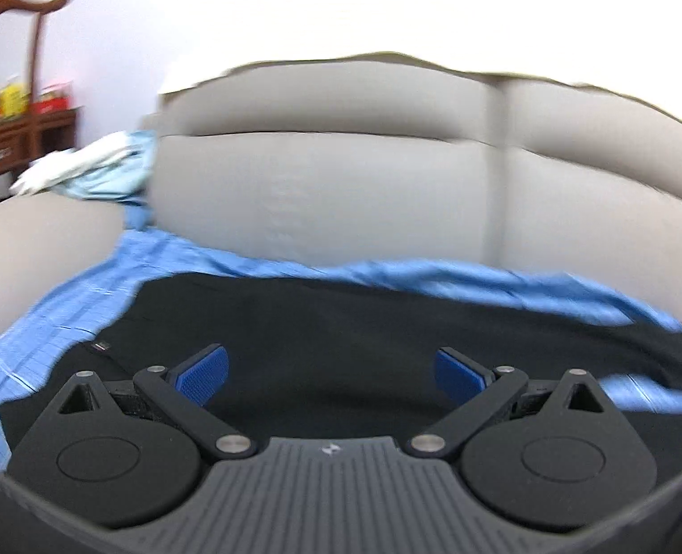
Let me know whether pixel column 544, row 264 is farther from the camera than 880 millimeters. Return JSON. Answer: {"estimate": false}
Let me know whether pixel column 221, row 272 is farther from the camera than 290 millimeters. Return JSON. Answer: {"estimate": true}
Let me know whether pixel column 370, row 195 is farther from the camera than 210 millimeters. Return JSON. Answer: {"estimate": true}
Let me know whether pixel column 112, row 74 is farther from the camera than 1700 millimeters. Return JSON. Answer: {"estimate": false}
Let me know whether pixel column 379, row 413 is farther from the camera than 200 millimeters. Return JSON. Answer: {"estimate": true}
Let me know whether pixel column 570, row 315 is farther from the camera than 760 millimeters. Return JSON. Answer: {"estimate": false}
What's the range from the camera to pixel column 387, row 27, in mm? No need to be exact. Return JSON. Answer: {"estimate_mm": 521}
